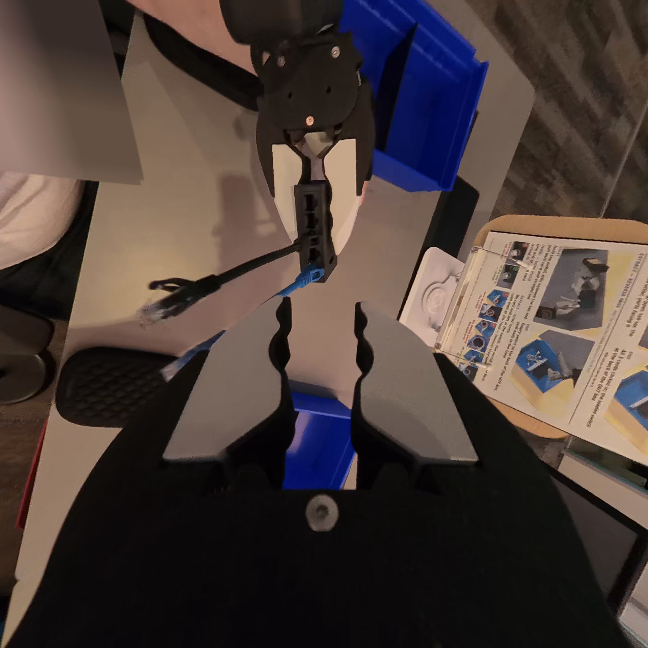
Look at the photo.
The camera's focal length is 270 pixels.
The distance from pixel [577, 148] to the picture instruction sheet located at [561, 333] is 242.6 cm.
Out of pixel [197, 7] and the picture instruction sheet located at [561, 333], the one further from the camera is the picture instruction sheet located at [561, 333].
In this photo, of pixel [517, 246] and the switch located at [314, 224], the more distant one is pixel [517, 246].
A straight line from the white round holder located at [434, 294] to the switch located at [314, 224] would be 51.1 cm long.
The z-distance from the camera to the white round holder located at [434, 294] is 66.3 cm.
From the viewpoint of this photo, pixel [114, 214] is 38.2 cm away.
